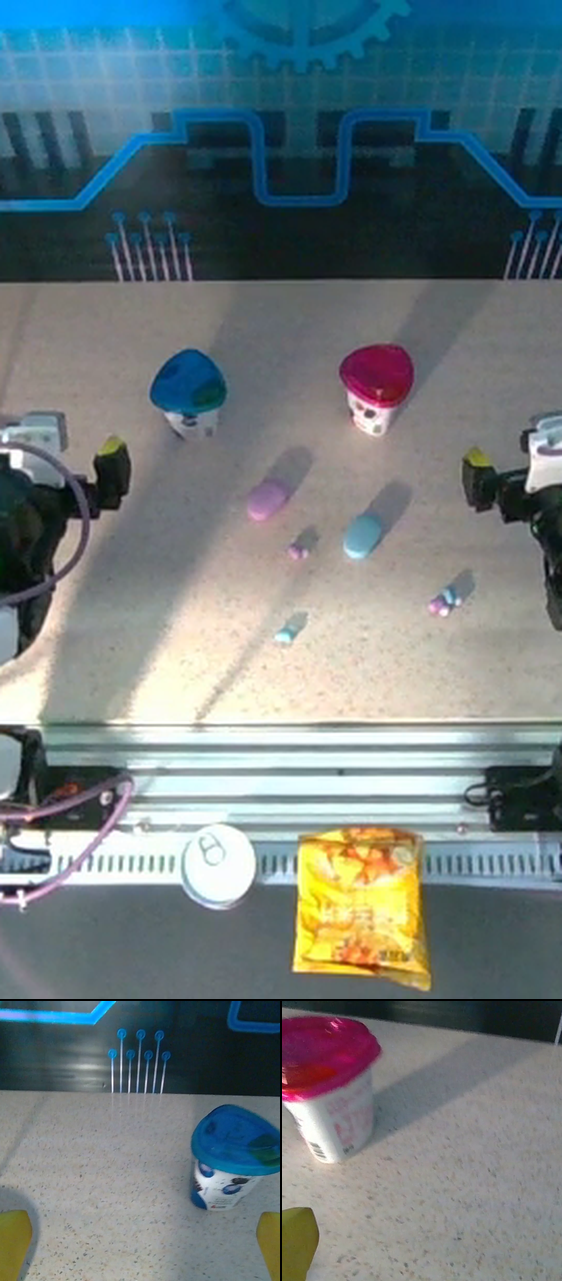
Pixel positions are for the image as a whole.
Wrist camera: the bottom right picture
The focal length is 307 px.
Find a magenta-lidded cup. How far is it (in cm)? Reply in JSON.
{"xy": [318, 1087], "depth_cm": 21.2}
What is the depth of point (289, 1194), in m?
0.26
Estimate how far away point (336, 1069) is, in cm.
22.1
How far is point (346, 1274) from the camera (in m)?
0.21
